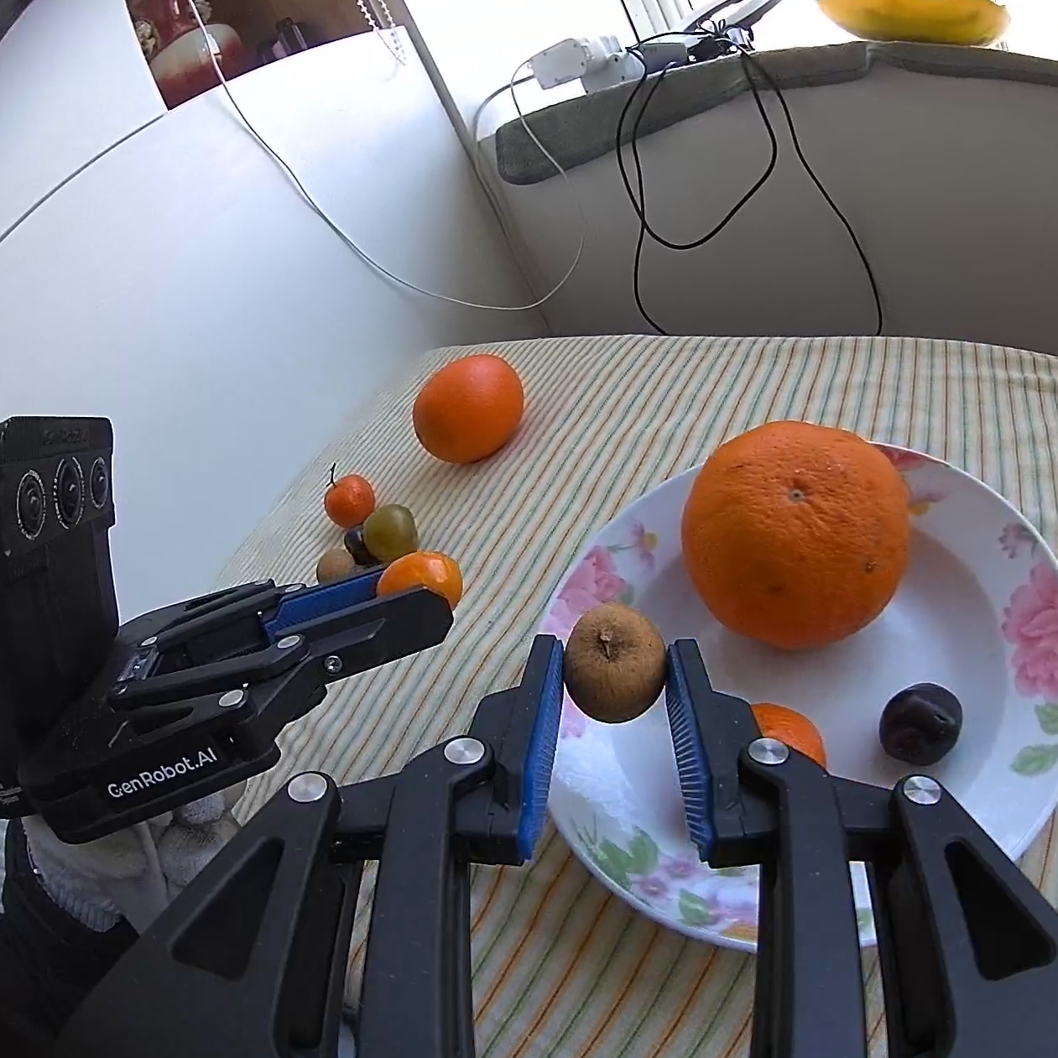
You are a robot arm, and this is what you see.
Width-wise, the brown kiwi-like fruit comes in at twenty-four millimetres.
The distance between the camera and the brown kiwi-like fruit comes out to one hundred nine millimetres.
The photo places the dark plum at a depth of one hundred thirteen millimetres.
